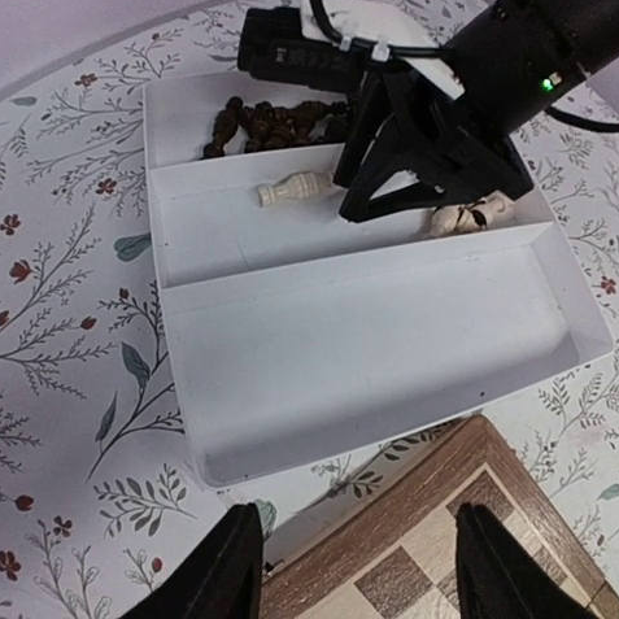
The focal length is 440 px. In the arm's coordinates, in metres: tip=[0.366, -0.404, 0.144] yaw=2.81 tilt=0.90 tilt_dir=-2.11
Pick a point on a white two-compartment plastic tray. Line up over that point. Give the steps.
White two-compartment plastic tray: at (326, 336)
Going straight down, the gripper lands at: (294, 506)
Error right in the picture ≈ 0.015 m
Error up in the picture ≈ 0.096 m
Picture right, in the arm's axes = (cos(yaw), sin(yaw)) = (cos(2.81), sin(2.81)) = (-0.946, 0.326)
Picture up, in the arm's axes = (-sin(yaw), cos(yaw)) = (-0.326, -0.946)
Move = error right · picture right + error up · picture up = 0.015 · (-0.946, 0.326) + 0.096 · (-0.326, -0.946) = (-0.045, -0.086) m
New position = tip + move = (0.366, -0.404) + (-0.045, -0.086) = (0.321, -0.490) m
Distance to move = √((-0.045)² + (-0.086)²) = 0.097 m
Lined up to begin with (within 0.02 m)? 0.097 ≥ 0.02, so no
